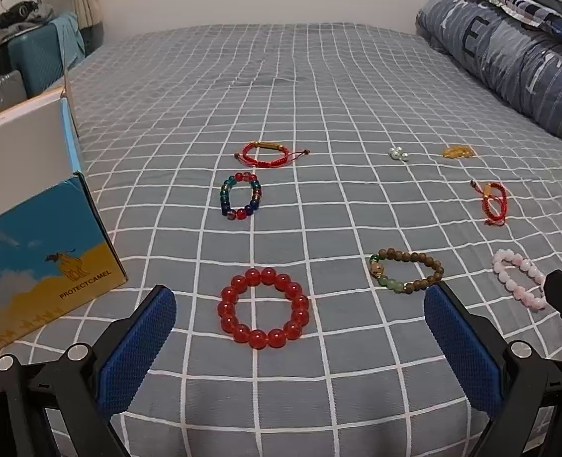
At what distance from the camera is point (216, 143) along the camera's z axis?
42.3 cm

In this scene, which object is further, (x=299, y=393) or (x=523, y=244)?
(x=523, y=244)

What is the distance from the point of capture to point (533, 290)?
22.1 cm

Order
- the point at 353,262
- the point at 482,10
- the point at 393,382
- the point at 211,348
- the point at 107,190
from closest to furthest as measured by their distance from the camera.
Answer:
the point at 393,382, the point at 211,348, the point at 353,262, the point at 107,190, the point at 482,10

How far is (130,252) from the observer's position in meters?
0.27

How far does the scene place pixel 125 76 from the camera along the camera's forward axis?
2.487 feet

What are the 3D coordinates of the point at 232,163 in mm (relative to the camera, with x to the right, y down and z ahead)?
(-63, -82, 384)

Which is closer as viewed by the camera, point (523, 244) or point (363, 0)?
point (523, 244)

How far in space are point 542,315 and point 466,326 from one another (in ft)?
0.76

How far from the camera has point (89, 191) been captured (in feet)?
0.60

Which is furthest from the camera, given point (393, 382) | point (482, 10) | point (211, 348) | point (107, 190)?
point (482, 10)

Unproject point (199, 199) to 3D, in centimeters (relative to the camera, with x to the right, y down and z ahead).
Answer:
(-9.0, -3.0, 32.6)

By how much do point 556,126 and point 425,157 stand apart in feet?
1.66

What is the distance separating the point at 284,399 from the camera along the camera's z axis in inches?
7.04

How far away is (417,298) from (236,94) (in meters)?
0.55

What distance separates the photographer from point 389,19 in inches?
39.91

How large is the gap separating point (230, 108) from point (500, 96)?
81.1 cm

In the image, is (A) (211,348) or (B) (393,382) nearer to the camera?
(B) (393,382)

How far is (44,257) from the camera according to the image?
17.8 cm

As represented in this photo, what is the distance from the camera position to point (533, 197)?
1.083 feet

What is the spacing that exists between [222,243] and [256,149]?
0.587 feet

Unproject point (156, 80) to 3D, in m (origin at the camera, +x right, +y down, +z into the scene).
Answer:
(-0.343, -0.391, 0.710)

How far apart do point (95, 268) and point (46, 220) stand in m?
0.06
